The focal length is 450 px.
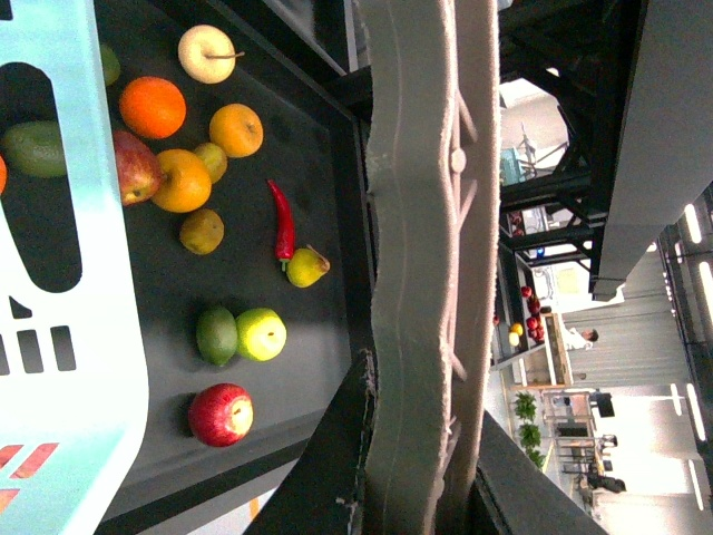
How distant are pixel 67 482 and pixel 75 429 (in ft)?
0.108

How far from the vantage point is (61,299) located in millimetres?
236

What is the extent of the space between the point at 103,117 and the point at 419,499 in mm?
225

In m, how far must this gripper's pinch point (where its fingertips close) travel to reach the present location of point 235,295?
0.609

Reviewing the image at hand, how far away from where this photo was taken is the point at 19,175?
43.1cm

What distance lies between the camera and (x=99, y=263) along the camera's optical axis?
0.219m

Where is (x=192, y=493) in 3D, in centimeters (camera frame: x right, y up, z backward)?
(-19.9, -26.8, -53.5)

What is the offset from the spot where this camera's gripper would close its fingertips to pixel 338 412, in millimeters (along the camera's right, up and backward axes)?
(-12, -3, 25)

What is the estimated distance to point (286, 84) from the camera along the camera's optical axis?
2.793 feet

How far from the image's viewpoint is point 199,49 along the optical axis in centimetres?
63.3

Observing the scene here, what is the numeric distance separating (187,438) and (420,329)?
1.921ft

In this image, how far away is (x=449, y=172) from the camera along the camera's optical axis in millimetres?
60

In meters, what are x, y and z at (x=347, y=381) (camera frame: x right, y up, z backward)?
(-0.002, -0.021, -0.085)

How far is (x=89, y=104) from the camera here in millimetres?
209

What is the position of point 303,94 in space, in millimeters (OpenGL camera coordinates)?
(-106, 359, -894)

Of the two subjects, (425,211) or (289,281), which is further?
(289,281)

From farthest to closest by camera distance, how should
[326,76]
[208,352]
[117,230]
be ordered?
1. [326,76]
2. [208,352]
3. [117,230]

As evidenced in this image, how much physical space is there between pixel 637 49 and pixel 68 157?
337mm

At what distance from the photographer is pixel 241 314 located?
25.68 inches

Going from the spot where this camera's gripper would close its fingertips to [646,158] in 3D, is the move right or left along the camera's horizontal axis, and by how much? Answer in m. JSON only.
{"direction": "right", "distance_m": 0.296}

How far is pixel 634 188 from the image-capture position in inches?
22.44

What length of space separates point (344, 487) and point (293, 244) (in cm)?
74.9

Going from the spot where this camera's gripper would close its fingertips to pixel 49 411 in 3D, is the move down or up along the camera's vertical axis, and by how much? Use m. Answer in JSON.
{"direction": "down", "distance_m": 0.053}

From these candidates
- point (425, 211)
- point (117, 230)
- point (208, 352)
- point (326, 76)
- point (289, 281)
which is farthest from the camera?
point (326, 76)

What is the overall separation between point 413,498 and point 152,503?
21.97 inches

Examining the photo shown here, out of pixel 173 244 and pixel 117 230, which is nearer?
pixel 117 230

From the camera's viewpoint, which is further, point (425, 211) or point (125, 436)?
point (125, 436)
